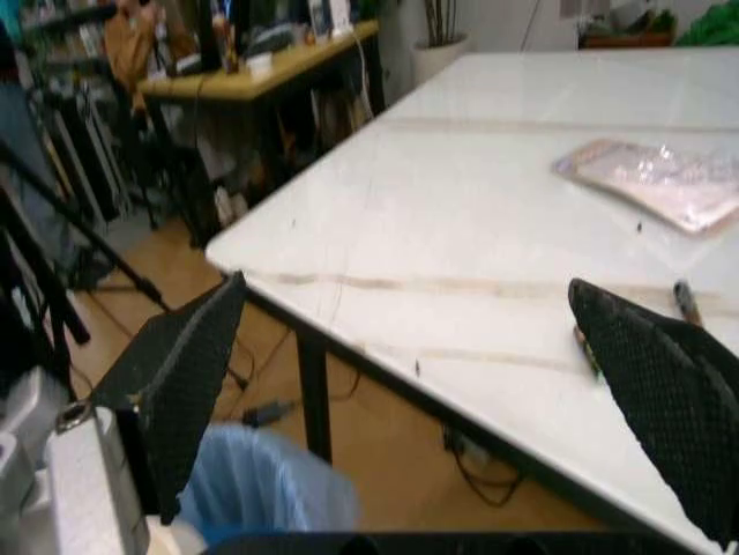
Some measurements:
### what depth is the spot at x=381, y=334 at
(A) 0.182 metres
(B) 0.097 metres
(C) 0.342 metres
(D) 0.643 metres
C

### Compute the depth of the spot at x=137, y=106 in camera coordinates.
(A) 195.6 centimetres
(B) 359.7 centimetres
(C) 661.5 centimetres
A

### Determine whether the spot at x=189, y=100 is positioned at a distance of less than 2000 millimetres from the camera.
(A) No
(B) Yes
B

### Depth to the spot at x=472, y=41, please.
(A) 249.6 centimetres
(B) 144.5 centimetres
A

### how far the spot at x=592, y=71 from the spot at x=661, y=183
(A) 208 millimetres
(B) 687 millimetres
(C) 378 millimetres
C

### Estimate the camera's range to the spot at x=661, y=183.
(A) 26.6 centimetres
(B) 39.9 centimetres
B

